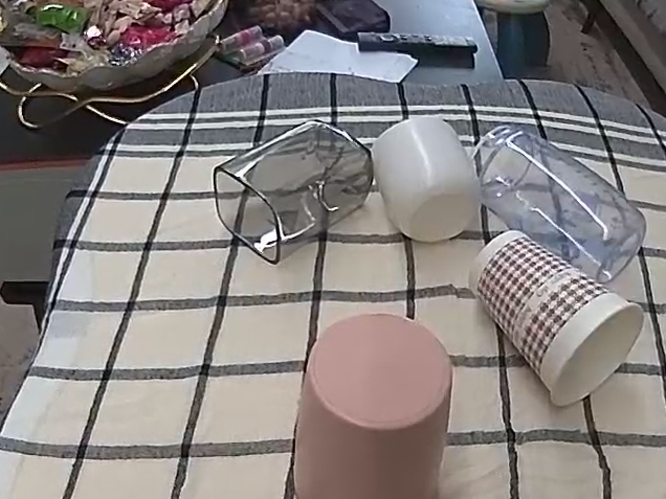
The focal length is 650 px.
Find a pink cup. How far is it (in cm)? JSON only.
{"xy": [374, 429], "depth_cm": 23.9}
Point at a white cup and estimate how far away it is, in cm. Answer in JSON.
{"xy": [424, 178], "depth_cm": 40.1}
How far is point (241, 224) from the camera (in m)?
0.453
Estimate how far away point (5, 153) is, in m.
0.681
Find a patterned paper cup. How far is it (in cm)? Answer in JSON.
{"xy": [557, 314], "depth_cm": 32.8}
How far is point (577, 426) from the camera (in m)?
0.352
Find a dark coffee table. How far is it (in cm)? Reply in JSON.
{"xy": [428, 1], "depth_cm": 89.3}
